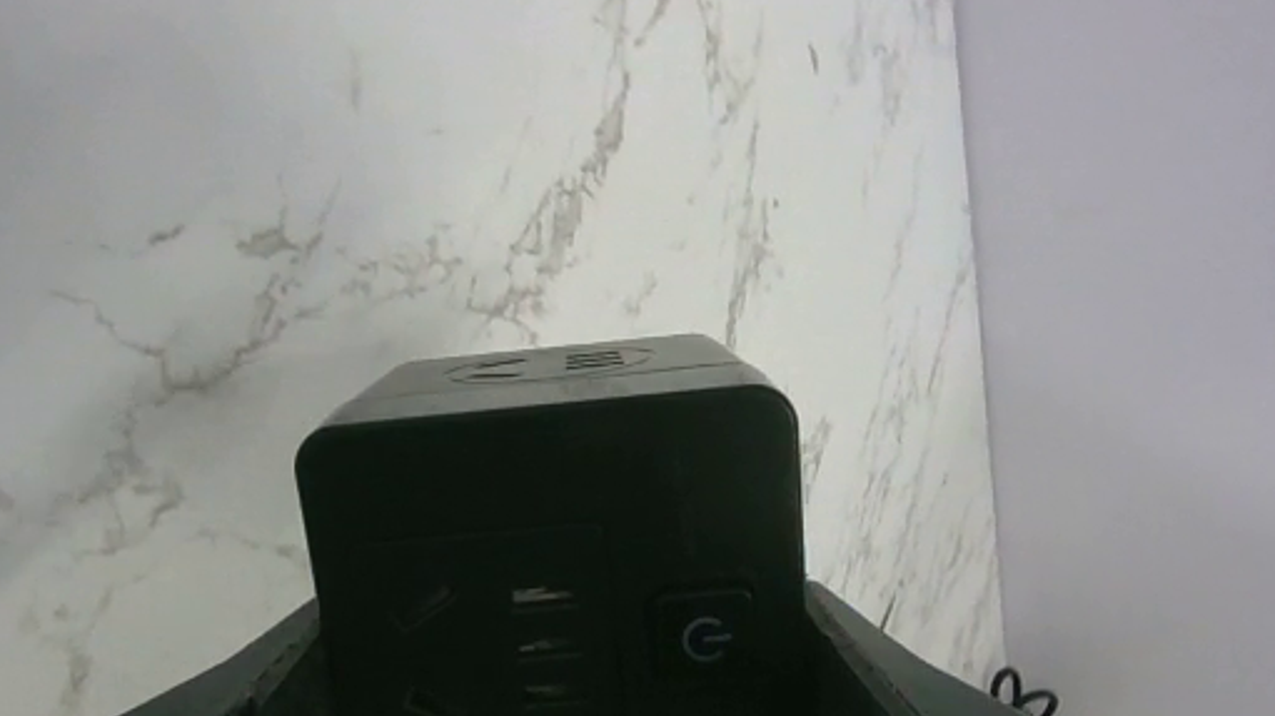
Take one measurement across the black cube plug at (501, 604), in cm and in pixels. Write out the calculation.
Actual size: about 5.8 cm
Opposite edges: (323, 621), (803, 577)
Apparent size = sqrt((803 - 323)^2 + (621 - 577)^2) = 482 px
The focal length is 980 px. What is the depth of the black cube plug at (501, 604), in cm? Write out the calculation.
Distance = focal length * actual size / apparent size = 980 * 5.8 / 482 = 11.8 cm
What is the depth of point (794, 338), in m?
0.394
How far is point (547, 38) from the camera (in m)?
0.250
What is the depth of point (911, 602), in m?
0.573
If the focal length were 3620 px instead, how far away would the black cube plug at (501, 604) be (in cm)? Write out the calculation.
Distance = focal length * actual size / apparent size = 3620 * 5.8 / 482 = 43.6 cm
